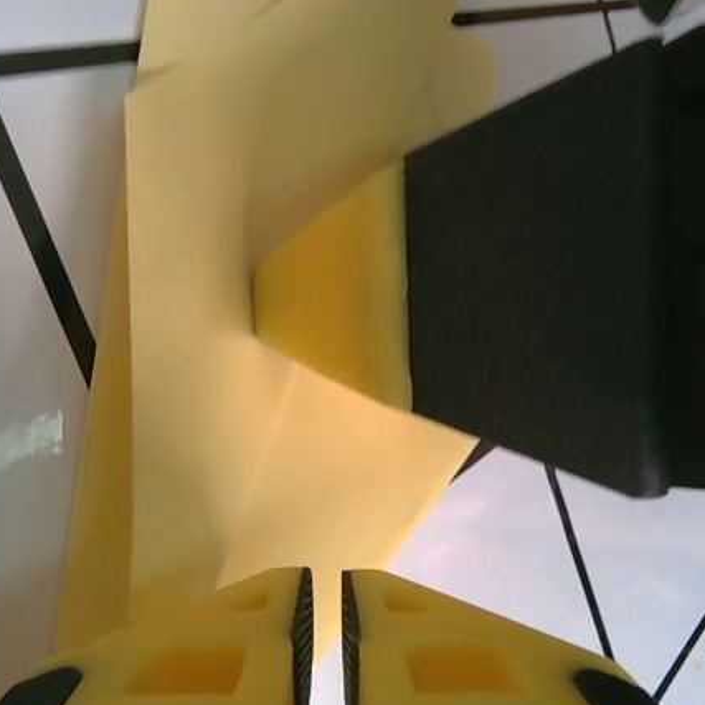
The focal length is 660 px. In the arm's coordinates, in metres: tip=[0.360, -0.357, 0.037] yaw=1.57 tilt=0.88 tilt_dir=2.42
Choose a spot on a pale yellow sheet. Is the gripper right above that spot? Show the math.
Pale yellow sheet: at (286, 88)
Where the gripper would land: (234, 574)
Error right in the picture ~ 0.008 m
Error up in the picture ~ 0.094 m
Picture right, in the arm's axes = (cos(yaw), sin(yaw)) = (cos(1.57), sin(1.57)) = (0.001, 1.000)
Picture up, in the arm's axes = (-sin(yaw), cos(yaw)) = (-1.000, 0.001)
Move = error right * picture right + error up * picture up = 0.008 * (0.001, 1.000) + 0.094 * (-1.000, 0.001) = (-0.094, 0.008) m
Target = tip + move = (0.360, -0.357) + (-0.094, 0.008) = (0.266, -0.349) m
Length of the move = sqrt((-0.094)**2 + 0.008**2) = 0.094 m
Lined up (within 0.02 m)? 0.094 >= 0.02, so no
